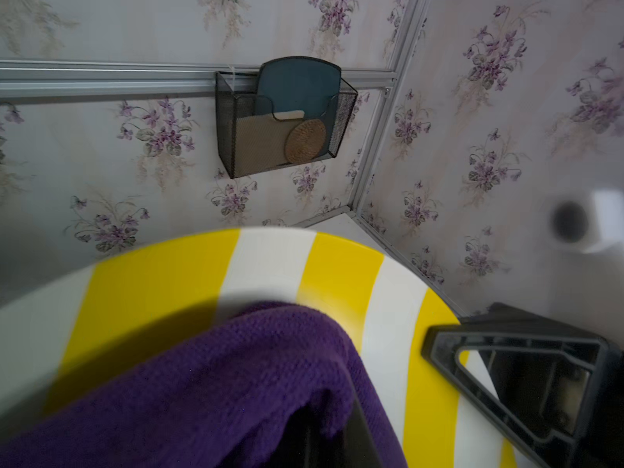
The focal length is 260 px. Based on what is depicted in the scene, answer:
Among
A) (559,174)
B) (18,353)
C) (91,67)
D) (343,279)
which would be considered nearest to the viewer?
(18,353)

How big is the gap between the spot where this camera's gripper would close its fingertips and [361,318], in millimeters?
26

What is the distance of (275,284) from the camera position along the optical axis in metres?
0.093

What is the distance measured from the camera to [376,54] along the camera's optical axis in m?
0.629

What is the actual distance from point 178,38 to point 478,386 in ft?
1.723

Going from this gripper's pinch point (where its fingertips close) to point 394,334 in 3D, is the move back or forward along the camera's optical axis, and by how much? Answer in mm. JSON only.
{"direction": "forward", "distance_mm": 22}

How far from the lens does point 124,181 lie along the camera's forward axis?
1.563ft

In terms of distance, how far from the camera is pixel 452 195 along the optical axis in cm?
67.3

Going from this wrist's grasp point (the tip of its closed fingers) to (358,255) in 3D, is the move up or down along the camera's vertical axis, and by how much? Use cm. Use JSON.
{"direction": "up", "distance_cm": 4.1}

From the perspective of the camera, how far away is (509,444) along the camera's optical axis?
0.134 m

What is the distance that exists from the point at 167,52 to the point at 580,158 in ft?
2.416

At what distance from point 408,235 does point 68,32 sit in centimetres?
81.1

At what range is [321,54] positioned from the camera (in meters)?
0.552

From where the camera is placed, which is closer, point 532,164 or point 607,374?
point 607,374

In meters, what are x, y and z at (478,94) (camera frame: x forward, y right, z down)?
(0.563, 0.376, -0.293)

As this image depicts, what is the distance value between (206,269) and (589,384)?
16.8 centimetres

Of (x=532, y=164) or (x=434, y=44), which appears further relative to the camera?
(x=434, y=44)

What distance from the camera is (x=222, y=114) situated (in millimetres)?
434

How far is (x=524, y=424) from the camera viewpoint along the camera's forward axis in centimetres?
11.8

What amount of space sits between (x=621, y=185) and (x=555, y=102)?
180 millimetres

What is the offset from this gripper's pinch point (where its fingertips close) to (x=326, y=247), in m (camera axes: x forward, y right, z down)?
(0.005, -0.001, -0.045)

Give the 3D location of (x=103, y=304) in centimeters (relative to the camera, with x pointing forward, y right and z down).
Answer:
(7.4, -5.6, 1.8)

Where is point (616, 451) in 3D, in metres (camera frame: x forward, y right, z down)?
(0.104, 0.130, 0.087)

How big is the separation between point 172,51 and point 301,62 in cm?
19.6

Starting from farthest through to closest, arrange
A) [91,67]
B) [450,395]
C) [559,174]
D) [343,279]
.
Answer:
[559,174] > [91,67] > [450,395] > [343,279]

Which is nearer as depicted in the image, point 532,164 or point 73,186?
point 73,186

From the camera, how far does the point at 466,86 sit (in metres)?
0.576
